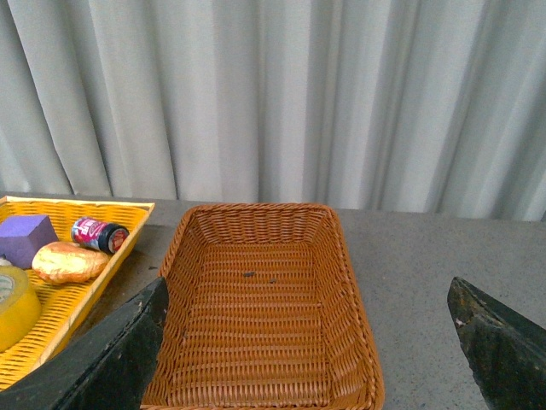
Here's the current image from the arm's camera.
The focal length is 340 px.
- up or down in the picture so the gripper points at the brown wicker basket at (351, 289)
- down
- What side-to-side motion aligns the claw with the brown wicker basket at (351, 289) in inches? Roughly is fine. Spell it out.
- right: three inches
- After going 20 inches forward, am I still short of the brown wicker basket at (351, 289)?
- nope
